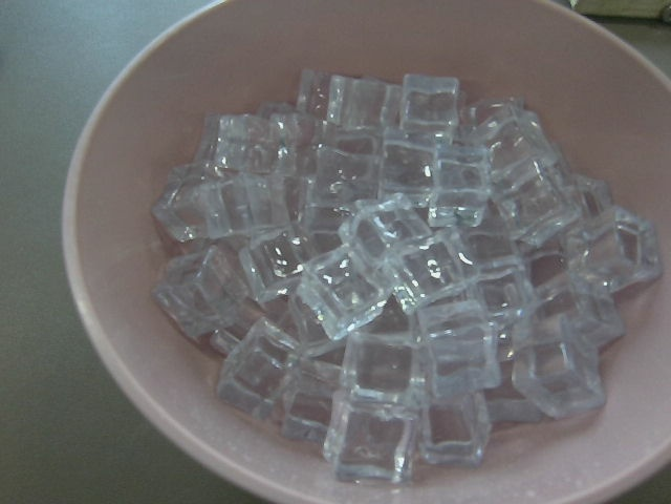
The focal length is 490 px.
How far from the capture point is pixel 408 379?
16.9 centimetres

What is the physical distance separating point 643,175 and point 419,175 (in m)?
0.090

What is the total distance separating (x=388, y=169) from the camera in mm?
202

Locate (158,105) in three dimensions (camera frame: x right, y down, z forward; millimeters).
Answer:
(-69, -58, 190)

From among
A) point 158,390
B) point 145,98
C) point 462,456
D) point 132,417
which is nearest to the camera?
point 158,390

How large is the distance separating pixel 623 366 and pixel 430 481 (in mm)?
79

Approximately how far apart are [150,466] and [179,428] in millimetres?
99

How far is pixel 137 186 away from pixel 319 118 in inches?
3.29

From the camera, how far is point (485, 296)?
0.607 feet

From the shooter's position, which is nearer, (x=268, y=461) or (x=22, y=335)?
(x=268, y=461)

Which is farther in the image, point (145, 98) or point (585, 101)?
point (585, 101)

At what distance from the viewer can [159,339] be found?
166mm

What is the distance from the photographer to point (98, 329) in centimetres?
12.6

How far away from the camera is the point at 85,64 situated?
1.011ft

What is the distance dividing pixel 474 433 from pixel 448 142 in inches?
4.59

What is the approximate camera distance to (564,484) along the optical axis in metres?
0.133

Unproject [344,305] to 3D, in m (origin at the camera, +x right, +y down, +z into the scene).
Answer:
(0.003, 0.018, 0.178)

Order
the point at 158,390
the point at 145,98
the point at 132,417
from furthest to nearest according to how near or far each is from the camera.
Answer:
the point at 132,417, the point at 145,98, the point at 158,390

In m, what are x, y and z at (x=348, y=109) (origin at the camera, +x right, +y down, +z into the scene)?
(0.006, -0.064, 0.215)

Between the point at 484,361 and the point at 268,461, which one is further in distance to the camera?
the point at 484,361

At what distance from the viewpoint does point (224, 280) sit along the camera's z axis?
0.614 feet

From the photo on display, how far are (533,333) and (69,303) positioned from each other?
0.204m

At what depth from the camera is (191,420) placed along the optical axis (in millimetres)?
127
